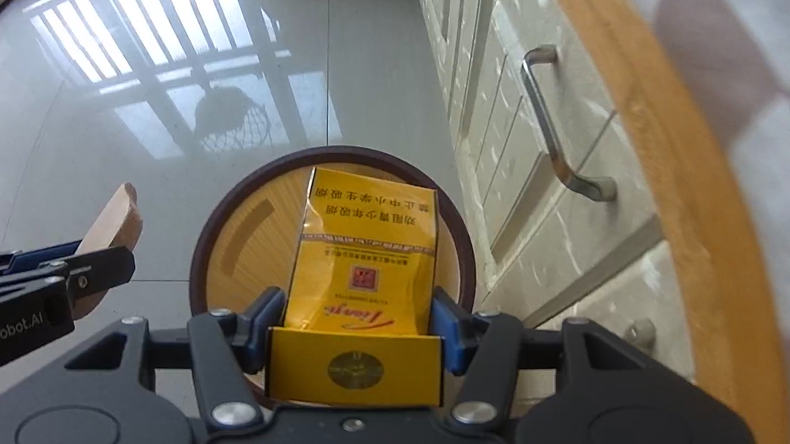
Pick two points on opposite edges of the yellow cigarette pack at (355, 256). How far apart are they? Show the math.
Actual span: about 4.4 cm
Edge pixels: (298, 246), (433, 271)
Span in the image = sqrt((433 - 298)^2 + (271 - 246)^2) = 137 px
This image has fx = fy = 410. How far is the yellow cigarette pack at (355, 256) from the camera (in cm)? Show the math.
Depth = focal length * actual span / span in the image = 410 * 4.4 / 137 = 13.2 cm
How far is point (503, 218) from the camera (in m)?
0.364
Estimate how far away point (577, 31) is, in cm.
13.8
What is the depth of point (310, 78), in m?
0.800
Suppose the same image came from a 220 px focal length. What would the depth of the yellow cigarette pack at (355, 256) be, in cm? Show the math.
Depth = focal length * actual span / span in the image = 220 * 4.4 / 137 = 7.1 cm
